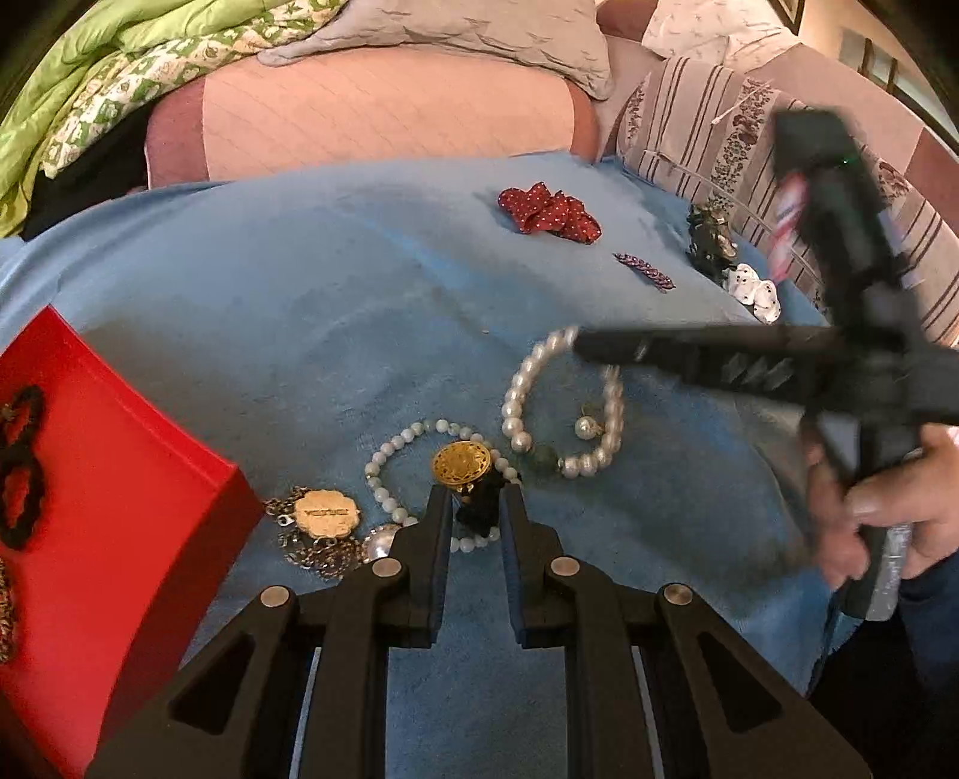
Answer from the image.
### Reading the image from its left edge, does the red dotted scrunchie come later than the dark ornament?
no

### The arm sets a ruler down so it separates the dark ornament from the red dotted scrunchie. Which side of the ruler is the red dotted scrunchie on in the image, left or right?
left

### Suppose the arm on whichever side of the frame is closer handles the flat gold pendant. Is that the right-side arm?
no

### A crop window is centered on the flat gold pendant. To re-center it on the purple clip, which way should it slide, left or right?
right

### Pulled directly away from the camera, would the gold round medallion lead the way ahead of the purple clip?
no

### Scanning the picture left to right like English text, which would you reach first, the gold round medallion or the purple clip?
the gold round medallion

